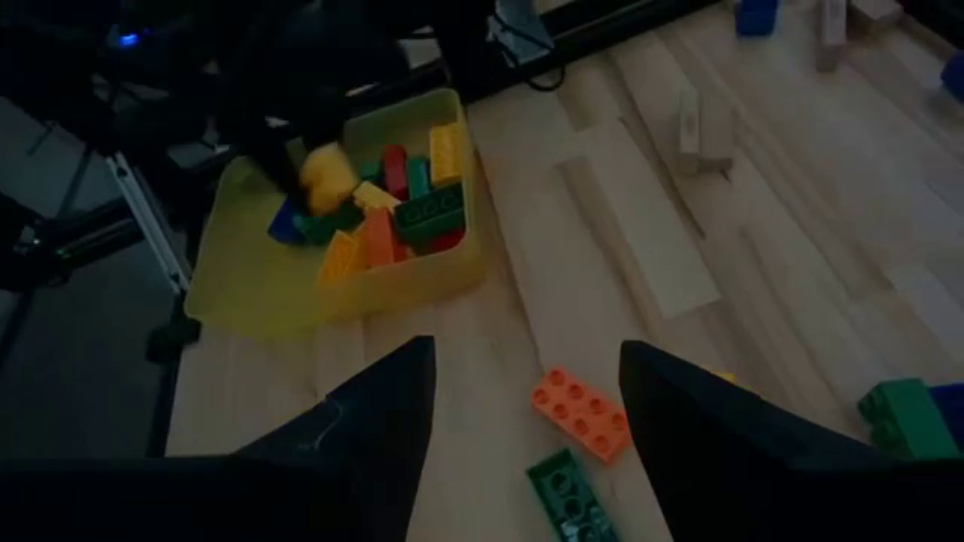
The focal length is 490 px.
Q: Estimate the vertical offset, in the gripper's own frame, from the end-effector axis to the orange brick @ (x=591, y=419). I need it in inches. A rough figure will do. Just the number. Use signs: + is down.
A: 5
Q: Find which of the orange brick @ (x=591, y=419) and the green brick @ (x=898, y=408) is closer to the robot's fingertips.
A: orange brick
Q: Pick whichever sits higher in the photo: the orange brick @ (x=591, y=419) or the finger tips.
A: the finger tips
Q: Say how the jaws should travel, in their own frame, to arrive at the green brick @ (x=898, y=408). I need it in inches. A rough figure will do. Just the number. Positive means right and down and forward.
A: [8, 4, 4]
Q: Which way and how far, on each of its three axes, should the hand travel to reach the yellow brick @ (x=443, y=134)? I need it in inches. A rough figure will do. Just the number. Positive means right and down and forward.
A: [-2, -1, 14]
